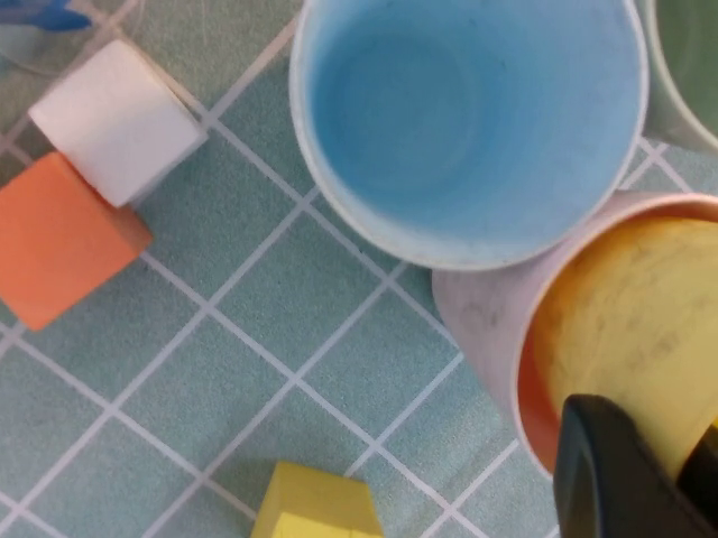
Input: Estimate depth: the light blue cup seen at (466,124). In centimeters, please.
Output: I'd estimate 22.2 cm.
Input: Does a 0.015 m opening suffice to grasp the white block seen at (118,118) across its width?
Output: no
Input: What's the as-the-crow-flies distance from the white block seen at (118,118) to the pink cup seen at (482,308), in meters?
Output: Roughly 0.112 m.
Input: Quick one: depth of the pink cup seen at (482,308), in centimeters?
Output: Somewhere near 16.8 cm.
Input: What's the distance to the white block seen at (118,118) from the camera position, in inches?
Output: I'd say 7.5 in.
